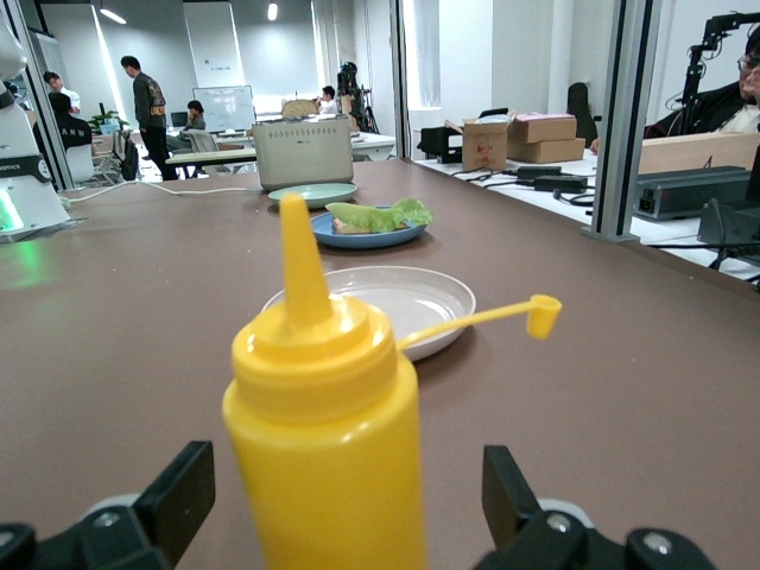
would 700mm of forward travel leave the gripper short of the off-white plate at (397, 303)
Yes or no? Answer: No.
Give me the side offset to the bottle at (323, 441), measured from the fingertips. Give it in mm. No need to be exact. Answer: Left: 2mm.
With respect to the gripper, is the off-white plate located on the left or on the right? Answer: Right.
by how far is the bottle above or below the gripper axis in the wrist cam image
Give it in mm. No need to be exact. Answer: Up: 36mm.
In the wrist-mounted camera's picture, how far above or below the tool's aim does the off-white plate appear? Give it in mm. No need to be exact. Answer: Up: 7mm.
